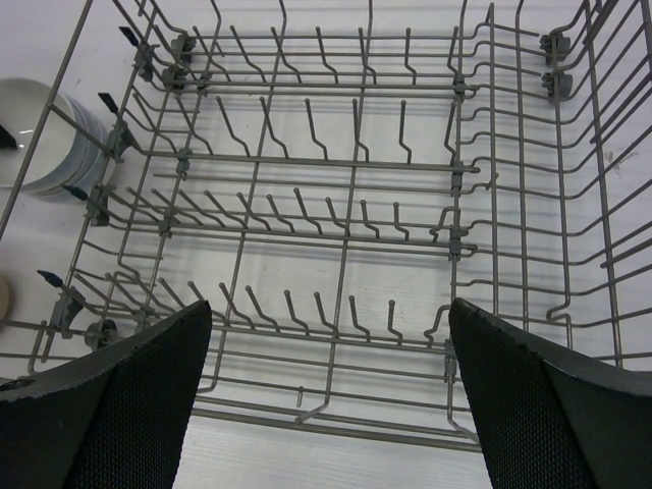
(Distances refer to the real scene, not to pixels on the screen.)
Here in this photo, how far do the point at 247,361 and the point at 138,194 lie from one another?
0.229m

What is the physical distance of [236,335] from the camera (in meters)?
0.418

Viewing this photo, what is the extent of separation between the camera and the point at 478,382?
119 millimetres

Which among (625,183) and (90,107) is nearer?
(625,183)

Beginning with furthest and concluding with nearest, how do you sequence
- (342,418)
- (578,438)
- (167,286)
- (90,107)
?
(90,107), (167,286), (342,418), (578,438)

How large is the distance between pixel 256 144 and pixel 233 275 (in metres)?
0.163

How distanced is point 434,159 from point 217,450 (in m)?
0.382

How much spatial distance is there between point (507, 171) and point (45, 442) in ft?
1.467

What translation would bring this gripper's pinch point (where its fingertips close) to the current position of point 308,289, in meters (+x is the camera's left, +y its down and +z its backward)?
(0.026, 0.024, -0.277)

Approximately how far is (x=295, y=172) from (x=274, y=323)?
177 millimetres

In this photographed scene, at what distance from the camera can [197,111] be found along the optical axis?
0.493 metres

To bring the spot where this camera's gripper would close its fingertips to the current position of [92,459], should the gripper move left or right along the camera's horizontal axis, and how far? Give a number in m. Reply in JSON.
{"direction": "left", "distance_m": 0.045}

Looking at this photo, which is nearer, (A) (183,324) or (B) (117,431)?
(B) (117,431)

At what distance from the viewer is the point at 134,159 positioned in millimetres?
503

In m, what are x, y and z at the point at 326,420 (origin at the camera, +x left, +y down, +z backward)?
(0.007, 0.164, -0.386)

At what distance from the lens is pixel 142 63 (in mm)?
448

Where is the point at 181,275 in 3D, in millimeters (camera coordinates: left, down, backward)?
(170, 28, -446)

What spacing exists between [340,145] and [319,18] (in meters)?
0.193

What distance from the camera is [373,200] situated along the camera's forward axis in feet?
1.457

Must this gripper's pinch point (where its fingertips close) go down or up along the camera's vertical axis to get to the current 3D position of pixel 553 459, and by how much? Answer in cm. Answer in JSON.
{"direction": "down", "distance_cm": 2.4}

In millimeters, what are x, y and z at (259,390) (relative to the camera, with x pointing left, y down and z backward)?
(76, 141, -404)

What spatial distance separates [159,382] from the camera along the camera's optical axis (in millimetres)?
104

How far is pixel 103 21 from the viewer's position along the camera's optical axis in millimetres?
577

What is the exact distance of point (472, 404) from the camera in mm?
125

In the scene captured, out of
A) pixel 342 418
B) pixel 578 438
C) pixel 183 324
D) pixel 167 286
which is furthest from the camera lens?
pixel 167 286

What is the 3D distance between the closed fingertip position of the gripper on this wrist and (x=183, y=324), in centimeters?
5.2

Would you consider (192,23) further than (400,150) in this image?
Yes
